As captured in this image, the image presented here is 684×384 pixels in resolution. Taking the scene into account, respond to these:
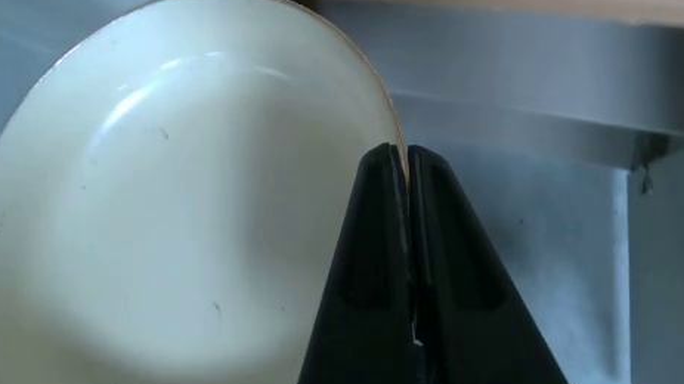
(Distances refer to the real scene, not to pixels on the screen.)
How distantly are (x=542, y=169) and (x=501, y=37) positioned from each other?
0.380 metres

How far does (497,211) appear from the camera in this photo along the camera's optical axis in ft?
2.870

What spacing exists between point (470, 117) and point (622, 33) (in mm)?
326

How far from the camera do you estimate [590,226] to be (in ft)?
2.691

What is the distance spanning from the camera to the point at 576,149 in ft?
2.463

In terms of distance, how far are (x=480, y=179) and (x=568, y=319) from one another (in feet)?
0.951

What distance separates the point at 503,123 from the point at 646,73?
309mm

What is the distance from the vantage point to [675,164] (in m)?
0.497

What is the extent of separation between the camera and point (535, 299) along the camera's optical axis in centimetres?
85.1

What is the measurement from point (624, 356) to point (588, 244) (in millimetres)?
198

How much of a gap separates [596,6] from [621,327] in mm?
781

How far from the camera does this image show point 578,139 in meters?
0.749

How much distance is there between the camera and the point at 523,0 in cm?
19.4

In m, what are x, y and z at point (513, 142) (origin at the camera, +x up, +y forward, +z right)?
(0.082, 0.786, 0.286)

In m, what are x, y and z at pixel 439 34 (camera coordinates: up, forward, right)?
(0.189, 0.567, 0.118)

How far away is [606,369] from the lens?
32.00 inches

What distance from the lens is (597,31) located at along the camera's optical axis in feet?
1.658

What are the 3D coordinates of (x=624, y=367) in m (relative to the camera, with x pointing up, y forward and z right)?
(-0.300, 0.804, 0.484)
